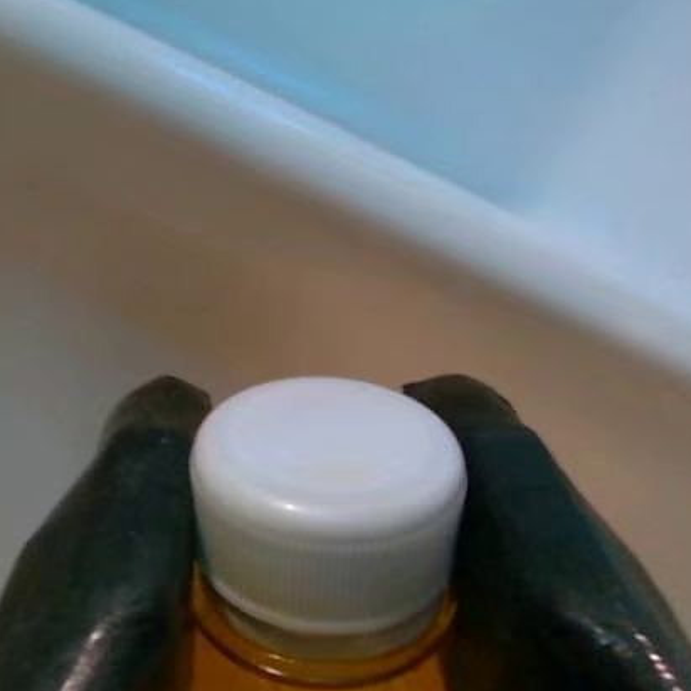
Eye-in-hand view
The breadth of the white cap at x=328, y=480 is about 2.5cm.
